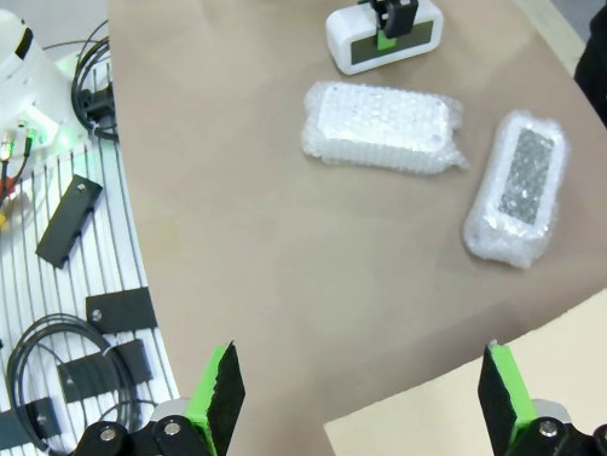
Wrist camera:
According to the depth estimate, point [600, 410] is 27.0cm from the camera.
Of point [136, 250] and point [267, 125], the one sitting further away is point [136, 250].
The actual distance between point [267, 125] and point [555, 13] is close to 187.4cm.
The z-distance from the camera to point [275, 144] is 49.8cm.
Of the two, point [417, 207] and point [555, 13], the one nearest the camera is point [417, 207].
